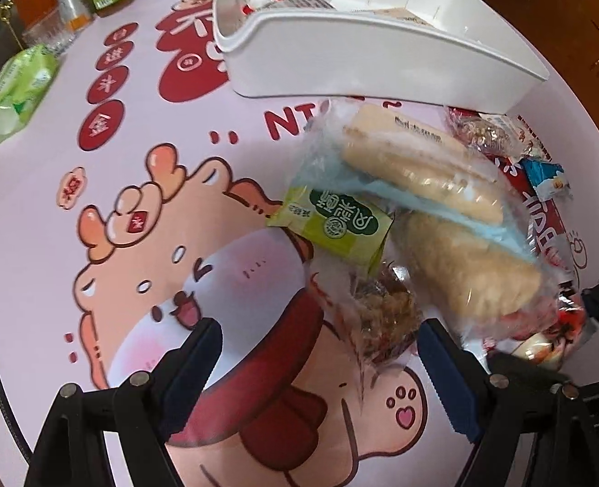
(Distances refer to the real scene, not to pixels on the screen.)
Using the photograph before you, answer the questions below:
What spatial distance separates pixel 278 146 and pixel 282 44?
74 millimetres

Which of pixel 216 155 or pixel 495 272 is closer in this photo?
pixel 495 272

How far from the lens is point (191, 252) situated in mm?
165

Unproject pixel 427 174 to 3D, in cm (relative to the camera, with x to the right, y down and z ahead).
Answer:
(6.7, -3.7, 13.5)

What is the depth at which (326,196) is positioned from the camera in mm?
163

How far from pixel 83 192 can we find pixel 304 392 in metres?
0.217

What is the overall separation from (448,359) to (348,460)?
111mm

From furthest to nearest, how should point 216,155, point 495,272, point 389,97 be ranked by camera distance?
point 389,97 > point 216,155 > point 495,272

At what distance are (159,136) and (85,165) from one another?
7.4cm

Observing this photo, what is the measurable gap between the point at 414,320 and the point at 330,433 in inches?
3.33

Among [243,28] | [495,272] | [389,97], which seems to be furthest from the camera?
[389,97]

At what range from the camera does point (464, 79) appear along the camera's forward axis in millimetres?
180

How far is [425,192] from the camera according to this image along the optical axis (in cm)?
13.4

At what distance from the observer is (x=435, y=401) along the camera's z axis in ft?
0.478

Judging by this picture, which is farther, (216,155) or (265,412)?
(216,155)

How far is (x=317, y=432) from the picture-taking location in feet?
0.451

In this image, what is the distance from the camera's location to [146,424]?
0.172 ft

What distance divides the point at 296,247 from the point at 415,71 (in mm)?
168

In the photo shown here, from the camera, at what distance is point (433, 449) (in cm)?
13.5

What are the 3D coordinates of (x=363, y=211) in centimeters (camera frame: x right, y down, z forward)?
(3.8, -1.9, 16.2)

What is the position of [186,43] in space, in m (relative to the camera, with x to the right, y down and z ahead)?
(-0.128, -0.218, 0.231)

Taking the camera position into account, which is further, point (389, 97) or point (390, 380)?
point (389, 97)

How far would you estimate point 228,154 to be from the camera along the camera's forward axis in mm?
188
